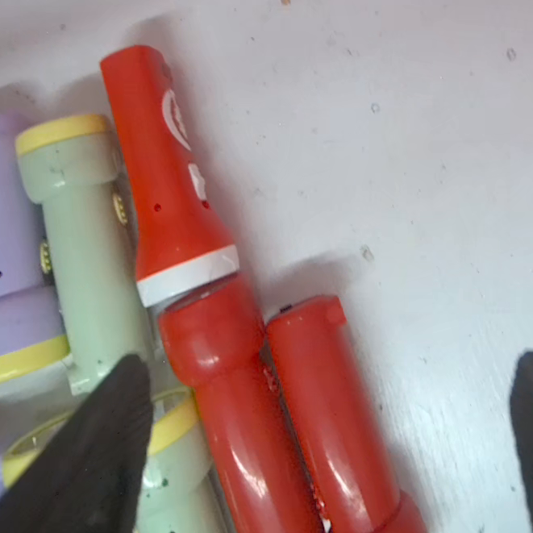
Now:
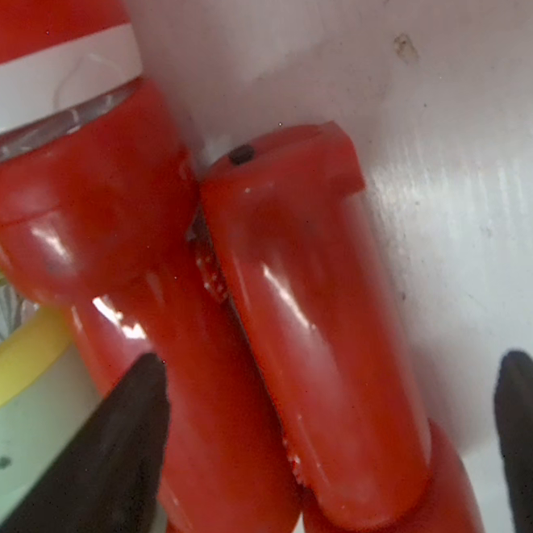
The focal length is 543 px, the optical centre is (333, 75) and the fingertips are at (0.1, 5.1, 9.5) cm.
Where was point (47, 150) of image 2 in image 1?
[199, 301]
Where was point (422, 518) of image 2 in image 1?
out of view
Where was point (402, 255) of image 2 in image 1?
[378, 379]
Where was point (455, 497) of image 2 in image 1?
[411, 530]
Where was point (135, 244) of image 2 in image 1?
[234, 353]
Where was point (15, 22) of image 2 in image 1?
[192, 243]
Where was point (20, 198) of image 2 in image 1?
[185, 324]
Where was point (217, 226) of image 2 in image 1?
[273, 346]
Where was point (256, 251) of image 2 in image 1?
[293, 358]
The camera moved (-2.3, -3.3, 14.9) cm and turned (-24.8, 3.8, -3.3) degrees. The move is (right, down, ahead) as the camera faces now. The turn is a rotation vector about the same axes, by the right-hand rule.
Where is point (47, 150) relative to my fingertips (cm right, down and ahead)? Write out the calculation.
Match in image 1: (199, 301)
Lens distortion: small
Corrected for the turn = (199, 301) rotated by (24.8, -3.8, 3.3) degrees = (166, 47)
Disparity in x = 166 - 47 = 119 px
Pixels from centre = 166 - 333 = -167 px
Depth = (focal length * move right - pixels from centre * move ahead) / disparity = (543 * (-2.3) - (-167) * 14.9) / 119 = (-1248.9 - (-2488.3)) / 119 = 1239.4 / 119 = 10.4 cm
Right of the camera = (x - centre x) * depth / focal length = (47 - 333) * 10.4 / 543 = -5.5 cm
Down from the camera = (y - centre y) * depth / focal length = (150 - 75) * 10.4 / 543 = 1.4 cm
Offset = (right, down, depth) - fingertips = (-5.5, 1.4, 10.4) - (0.1, 5.1, 9.5) = (-5.6, -3.7, 0.9) cm
Would the fingertips close on that exact spot? no
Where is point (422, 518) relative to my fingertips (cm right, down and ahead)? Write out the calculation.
Match in image 1: out of view, so can't triangulate
Depth by eye ≈ 13.2 cm
Right of the camera ≈ 2.2 cm
Down from the camera ≈ 10.1 cm
Offset = (right, down, depth) - fingertips = (2.2, 10.1, 13.2) - (0.1, 5.1, 9.5) = (2.1, 5.0, 3.7) cm
Would the fingertips close on that exact spot? no
